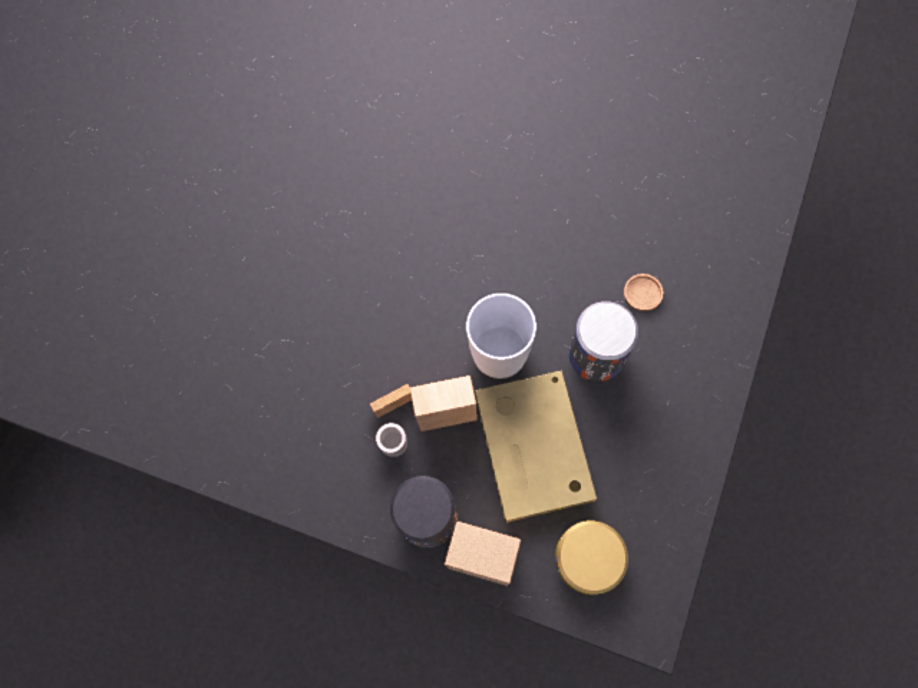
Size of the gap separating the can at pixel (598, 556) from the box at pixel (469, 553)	4.7 centimeters
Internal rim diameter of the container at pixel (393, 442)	2.9 centimeters
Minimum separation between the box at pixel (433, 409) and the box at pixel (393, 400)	0.9 centimeters
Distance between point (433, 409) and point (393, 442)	10.7 centimeters
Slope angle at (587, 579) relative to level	0°
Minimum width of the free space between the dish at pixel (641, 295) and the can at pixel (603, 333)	4.5 centimeters
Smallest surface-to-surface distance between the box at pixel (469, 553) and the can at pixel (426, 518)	0.5 centimeters
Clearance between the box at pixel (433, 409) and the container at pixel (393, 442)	2.0 centimeters
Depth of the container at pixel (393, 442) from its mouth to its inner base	3.3 centimeters
